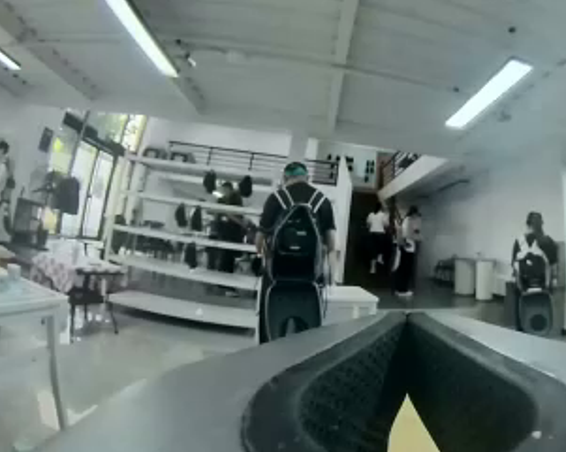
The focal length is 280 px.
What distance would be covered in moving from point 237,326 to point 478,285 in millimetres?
3677

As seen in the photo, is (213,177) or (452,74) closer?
(452,74)

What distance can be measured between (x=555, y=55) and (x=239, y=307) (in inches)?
171.82

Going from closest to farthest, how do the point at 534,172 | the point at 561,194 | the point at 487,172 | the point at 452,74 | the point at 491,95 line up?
the point at 491,95
the point at 452,74
the point at 561,194
the point at 534,172
the point at 487,172

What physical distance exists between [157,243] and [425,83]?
14.466 feet

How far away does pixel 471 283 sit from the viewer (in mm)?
4288

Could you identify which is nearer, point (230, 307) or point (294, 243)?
point (294, 243)

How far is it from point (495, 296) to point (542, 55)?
3866 millimetres

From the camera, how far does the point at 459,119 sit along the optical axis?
2.211m

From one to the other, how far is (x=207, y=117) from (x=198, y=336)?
108.20 inches

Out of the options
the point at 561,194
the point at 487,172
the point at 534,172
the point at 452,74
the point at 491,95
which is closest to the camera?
the point at 491,95

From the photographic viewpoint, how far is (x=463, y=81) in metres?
2.157

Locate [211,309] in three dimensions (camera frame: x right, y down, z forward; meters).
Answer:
(-0.878, 0.997, 3.644)

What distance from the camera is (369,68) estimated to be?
94.76 inches

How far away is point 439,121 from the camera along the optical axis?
3.090 m

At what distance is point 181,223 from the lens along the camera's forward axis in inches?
133.65

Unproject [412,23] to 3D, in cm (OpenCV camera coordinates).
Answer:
(87.5, -154.5, 166.3)

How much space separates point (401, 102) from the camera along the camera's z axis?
2878 mm

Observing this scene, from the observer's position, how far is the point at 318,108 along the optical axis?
350.7 centimetres

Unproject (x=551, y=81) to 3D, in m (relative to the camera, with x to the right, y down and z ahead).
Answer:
(2.453, -1.346, 1.635)

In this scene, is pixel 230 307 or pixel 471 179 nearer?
pixel 230 307

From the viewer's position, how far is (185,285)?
4.476 metres

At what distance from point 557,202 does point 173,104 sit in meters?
5.568
